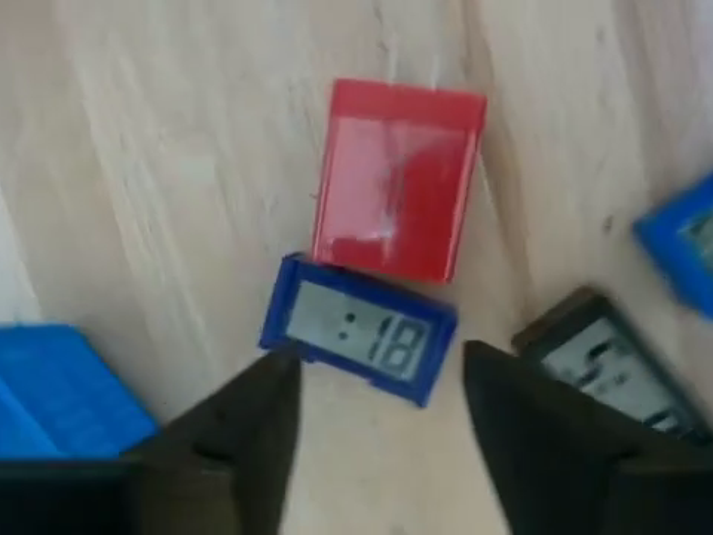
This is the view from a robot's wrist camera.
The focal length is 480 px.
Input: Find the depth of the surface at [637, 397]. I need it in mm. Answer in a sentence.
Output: The surface at [637, 397] is at a depth of 156 mm.
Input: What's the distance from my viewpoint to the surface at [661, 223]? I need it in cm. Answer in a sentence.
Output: From the viewpoint of this photo, the surface at [661, 223] is 14.9 cm away.
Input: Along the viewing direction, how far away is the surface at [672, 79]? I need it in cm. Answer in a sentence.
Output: The camera sees the surface at [672, 79] at a depth of 15.4 cm.
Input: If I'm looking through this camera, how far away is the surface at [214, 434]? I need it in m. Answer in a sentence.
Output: The camera is separated from the surface at [214, 434] by 0.064 m.
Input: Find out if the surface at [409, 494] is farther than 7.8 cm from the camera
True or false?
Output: true
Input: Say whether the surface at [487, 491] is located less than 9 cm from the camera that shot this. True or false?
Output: false
